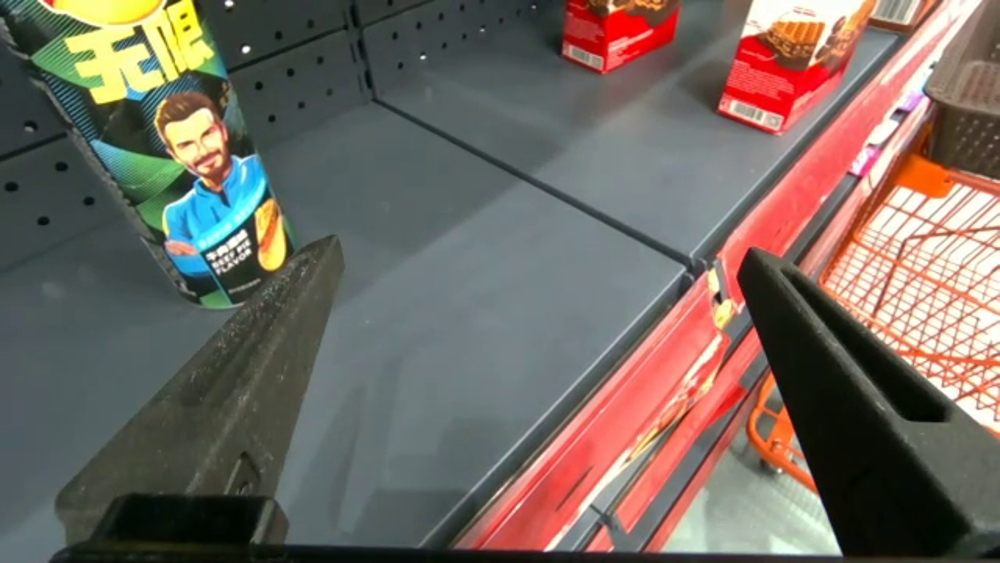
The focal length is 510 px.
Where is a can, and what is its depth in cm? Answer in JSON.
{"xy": [119, 55], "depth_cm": 19.1}
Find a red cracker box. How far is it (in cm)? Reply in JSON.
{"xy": [800, 39], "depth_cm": 34.7}
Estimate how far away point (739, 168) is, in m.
0.35
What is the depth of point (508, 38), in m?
0.49
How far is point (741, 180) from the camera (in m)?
0.34
